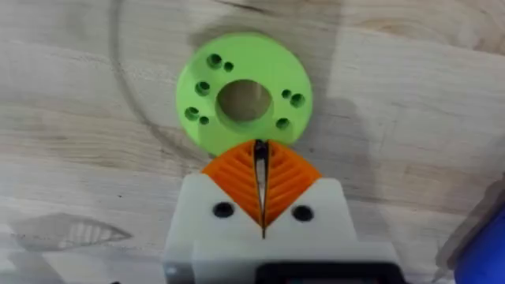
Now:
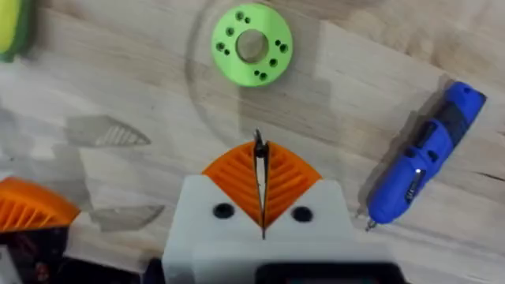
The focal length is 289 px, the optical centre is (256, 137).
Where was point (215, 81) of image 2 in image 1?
[200, 149]
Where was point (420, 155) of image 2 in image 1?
out of view
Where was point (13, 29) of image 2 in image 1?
out of view
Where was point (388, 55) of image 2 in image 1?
[484, 64]
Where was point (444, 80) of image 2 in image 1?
out of view
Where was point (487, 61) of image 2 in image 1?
out of view
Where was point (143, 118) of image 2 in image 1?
[111, 210]
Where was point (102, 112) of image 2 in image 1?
[55, 210]
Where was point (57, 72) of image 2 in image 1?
out of view
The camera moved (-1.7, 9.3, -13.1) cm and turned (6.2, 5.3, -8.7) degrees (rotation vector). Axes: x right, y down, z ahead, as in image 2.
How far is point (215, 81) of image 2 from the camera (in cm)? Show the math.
Same point in image 1: (200, 149)
Lens distortion: small
Without the rotation = (200, 149) rotated by (-6.2, -5.3, 8.7) degrees = (167, 170)
Disparity in y = 170 - 81 = 89 px
Pixels from centre = 170 - 137 = 33 px
Depth = (focal length * move down - pixels from centre * move ahead) / disparity = (289 * 9.3 - 33 * (-13.1)) / 89 = (2687.7 - (-432.3)) / 89 = 3120 / 89 = 35.1 cm
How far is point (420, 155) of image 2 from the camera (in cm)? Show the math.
Same point in image 1: out of view, so can't triangulate
Estimated depth ≈ 35.6 cm
